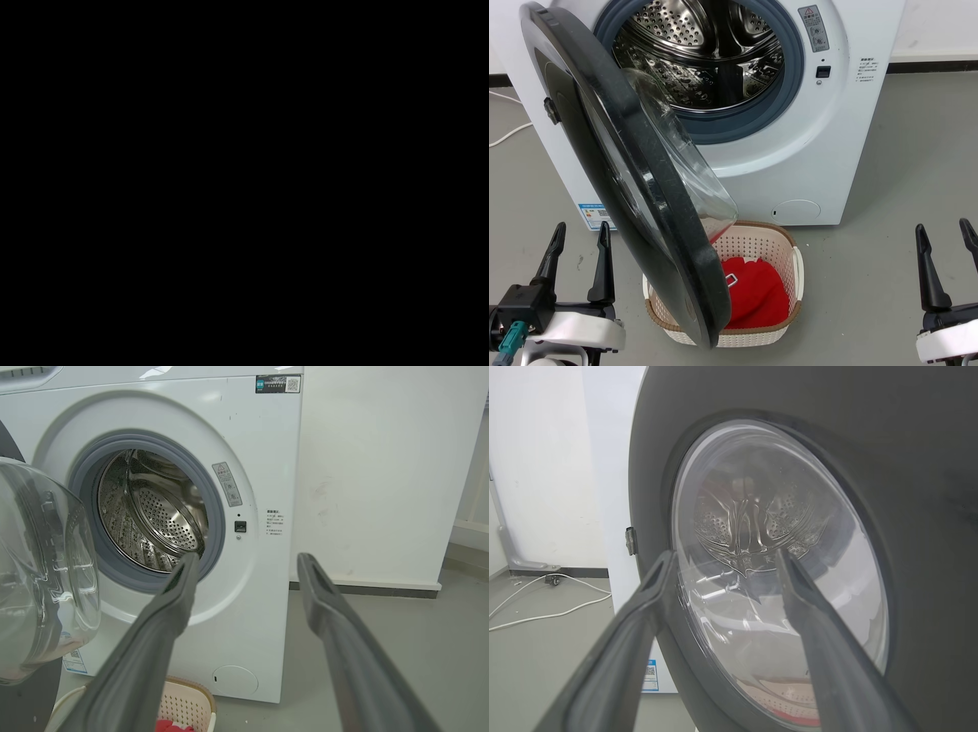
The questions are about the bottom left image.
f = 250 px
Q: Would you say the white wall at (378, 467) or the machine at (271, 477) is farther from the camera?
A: the white wall
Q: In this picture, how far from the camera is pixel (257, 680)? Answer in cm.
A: roughly 61 cm
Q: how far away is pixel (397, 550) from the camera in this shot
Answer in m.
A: roughly 1.04 m
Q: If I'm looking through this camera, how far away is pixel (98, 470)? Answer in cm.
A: roughly 52 cm
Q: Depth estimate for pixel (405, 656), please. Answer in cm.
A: roughly 80 cm
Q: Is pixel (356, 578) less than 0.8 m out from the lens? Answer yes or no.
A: no
